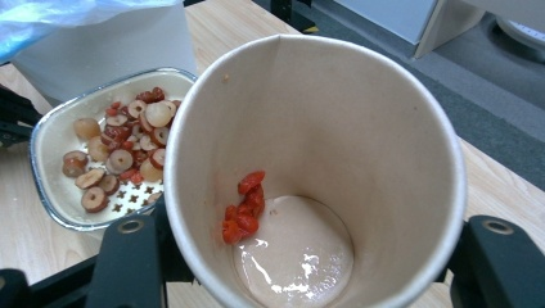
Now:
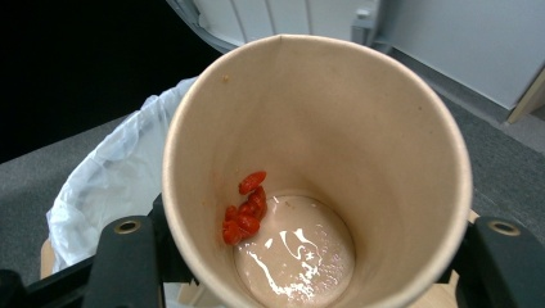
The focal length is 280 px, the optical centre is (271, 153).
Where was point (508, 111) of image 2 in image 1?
[414, 46]
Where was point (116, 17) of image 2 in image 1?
out of view
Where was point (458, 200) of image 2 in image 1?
on the gripper
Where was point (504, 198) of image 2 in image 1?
hidden
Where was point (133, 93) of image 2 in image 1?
hidden
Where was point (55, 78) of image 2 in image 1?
out of view
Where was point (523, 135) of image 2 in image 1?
[425, 67]
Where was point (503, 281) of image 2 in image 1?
on the gripper
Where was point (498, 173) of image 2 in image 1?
hidden
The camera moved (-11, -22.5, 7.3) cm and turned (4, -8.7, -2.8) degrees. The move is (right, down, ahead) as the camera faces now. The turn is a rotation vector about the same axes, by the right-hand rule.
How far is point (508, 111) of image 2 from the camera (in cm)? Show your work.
Match in image 1: (414, 46)
Lens distortion: small
With the camera's turn undone = (414, 46) rotated by (-4, 8.7, 2.8) degrees = (473, 67)
Disparity in y = 67 - 111 = -44 px
Pixels from centre = 67 - 153 = -86 px
Depth = (focal length · move down - pixels from centre · move ahead) / disparity = (280 · (-22.5) - (-86) · 7.3) / (-44) = (-6300 - (-627.8)) / (-44) = -5672.2 / (-44) = 128.9 cm
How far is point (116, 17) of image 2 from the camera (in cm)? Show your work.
Match in image 1: out of view, so can't triangulate
Depth ≈ 87.3 cm
